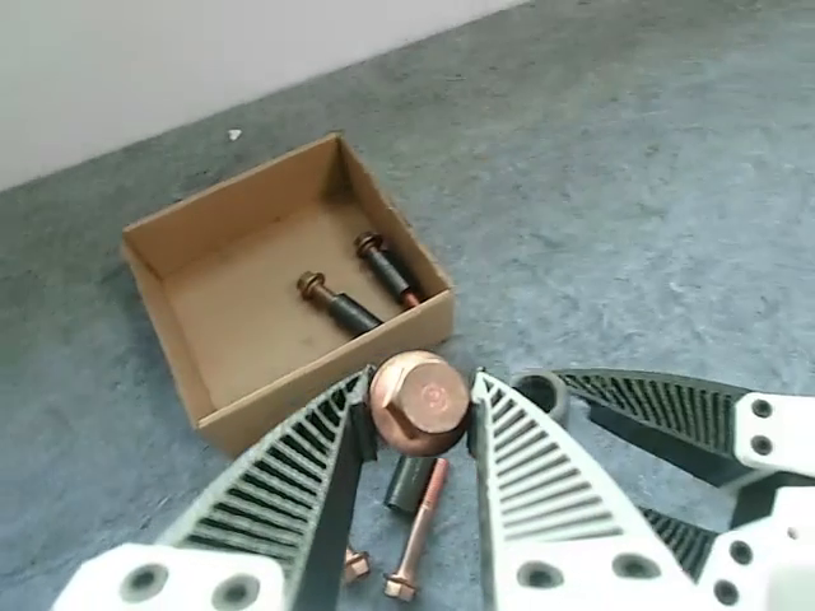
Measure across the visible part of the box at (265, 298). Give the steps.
Physical size ≈ 15.5 cm
Edges: (163, 350), (409, 227)
Apparent size = √((409 − 163)² + (350 − 227)²) = 275 px
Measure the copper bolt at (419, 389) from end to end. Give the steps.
Physical size ≈ 2.1 cm
Edges: (419, 351), (419, 455)
Apparent size = 455 − 351 = 104 px
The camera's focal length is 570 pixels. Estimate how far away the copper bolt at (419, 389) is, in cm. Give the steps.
Distance from the camera = focal length × physical size / apparent size = 570 × 2.1 / 104 = 11.5 cm
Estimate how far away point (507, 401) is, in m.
0.116
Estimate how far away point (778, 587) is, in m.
0.126
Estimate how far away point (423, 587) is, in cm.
29.2
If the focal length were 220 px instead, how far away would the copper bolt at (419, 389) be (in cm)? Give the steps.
Distance from the camera = focal length × physical size / apparent size = 220 × 2.1 / 104 = 4.4 cm
